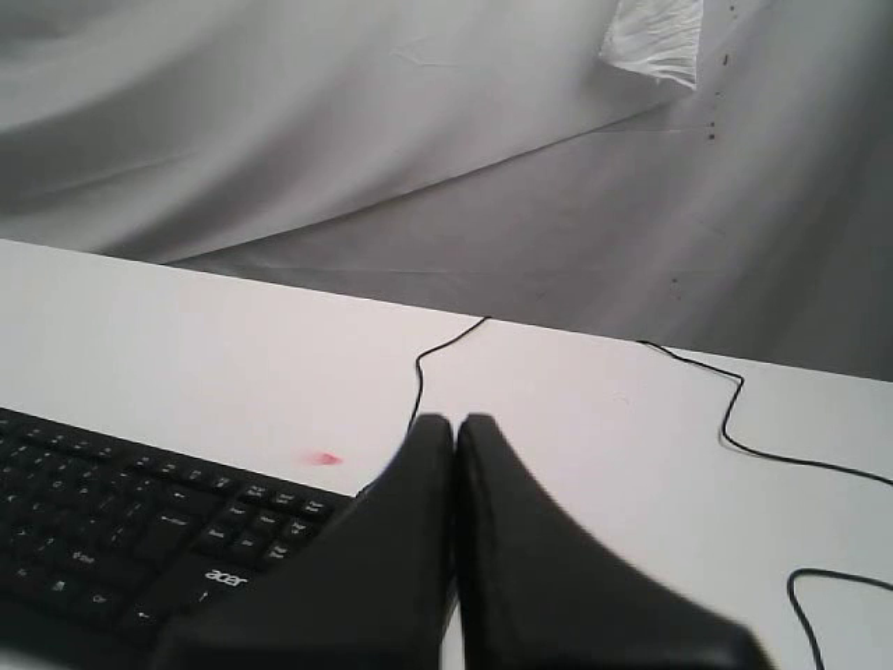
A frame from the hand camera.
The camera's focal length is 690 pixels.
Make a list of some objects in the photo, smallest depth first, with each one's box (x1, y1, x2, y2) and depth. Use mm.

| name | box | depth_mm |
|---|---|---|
| black keyboard | [0, 409, 352, 667] | 369 |
| gray fabric sheet | [179, 0, 893, 380] | 1018 |
| gray fabric sheet | [0, 0, 685, 262] | 1174 |

